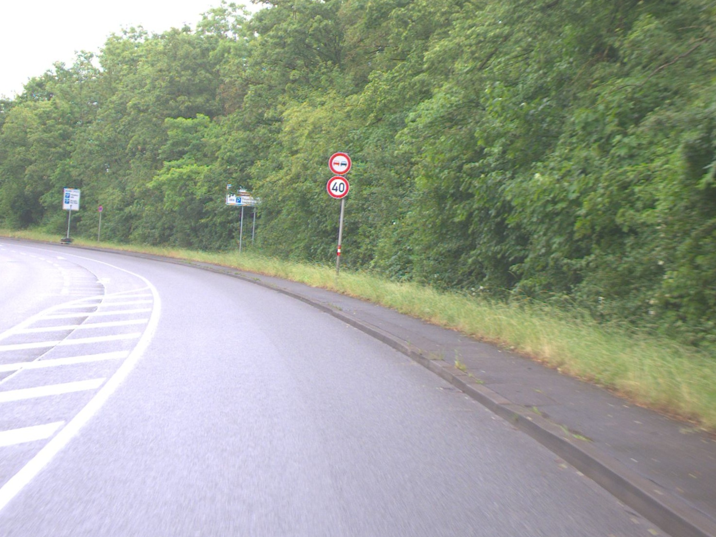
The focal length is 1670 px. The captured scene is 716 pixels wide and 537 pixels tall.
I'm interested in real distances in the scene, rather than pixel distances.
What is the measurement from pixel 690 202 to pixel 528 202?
11.2 metres

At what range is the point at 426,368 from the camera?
19929mm

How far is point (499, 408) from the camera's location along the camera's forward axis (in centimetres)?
1530

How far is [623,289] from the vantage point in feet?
77.6

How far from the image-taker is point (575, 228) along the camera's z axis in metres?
25.9

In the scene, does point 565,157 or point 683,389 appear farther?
point 565,157

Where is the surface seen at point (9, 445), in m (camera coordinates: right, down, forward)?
(-2.55, 1.28, 12.20)

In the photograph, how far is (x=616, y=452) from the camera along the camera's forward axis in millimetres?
11378

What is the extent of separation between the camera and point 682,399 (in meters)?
14.2

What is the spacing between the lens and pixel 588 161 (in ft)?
80.2

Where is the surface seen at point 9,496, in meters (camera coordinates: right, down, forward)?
(-2.04, 1.33, 9.79)

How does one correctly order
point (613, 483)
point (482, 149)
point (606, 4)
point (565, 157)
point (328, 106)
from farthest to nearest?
point (328, 106) → point (482, 149) → point (606, 4) → point (565, 157) → point (613, 483)

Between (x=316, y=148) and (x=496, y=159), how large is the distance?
30.8m

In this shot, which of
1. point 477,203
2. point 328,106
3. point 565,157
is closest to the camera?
point 565,157

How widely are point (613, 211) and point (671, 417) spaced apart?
388 inches

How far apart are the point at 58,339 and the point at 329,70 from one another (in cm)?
4565

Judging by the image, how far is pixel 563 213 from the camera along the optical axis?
2748 cm

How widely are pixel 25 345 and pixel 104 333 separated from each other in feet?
9.54

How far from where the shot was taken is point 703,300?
2017cm

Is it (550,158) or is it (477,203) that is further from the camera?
(477,203)

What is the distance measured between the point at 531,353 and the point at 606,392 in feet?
17.3

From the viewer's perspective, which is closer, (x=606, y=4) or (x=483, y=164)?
(x=606, y=4)

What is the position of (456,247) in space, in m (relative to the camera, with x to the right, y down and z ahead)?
(2.26, -0.48, 38.52)
